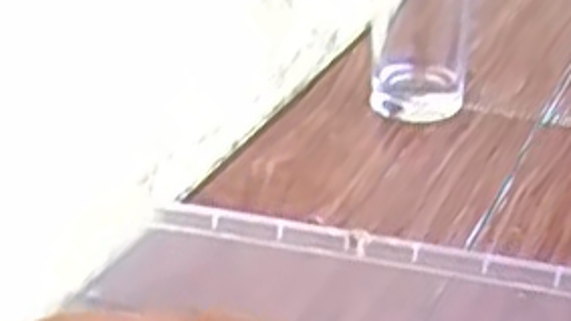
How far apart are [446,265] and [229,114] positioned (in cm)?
28.1

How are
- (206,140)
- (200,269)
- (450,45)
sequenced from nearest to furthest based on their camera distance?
1. (200,269)
2. (206,140)
3. (450,45)

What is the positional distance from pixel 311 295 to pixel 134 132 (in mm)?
137

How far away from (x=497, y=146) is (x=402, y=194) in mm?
96

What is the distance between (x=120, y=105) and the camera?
670 mm

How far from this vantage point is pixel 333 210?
2.212ft

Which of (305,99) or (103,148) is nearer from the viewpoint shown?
(103,148)

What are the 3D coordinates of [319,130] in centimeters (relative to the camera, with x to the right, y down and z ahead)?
(2.1, -1.9, 75.6)

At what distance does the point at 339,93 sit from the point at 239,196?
0.154 m

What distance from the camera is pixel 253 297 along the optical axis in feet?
1.982

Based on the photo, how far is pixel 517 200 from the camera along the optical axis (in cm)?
67.4

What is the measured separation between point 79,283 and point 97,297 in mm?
26

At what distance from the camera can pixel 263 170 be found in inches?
27.48

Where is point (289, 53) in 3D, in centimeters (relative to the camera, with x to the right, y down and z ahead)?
(0.3, -6.8, 78.9)

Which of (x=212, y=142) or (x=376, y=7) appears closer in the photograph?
(x=212, y=142)

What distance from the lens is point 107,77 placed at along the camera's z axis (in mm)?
687

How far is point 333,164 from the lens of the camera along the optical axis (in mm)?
709

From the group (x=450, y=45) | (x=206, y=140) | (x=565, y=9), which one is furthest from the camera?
(x=565, y=9)

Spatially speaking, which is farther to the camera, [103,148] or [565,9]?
[565,9]

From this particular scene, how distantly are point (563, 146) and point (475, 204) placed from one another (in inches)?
3.55

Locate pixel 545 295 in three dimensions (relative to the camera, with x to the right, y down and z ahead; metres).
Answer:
(0.097, 0.051, 0.457)

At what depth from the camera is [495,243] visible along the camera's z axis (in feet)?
2.080

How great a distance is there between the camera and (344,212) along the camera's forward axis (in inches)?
26.51
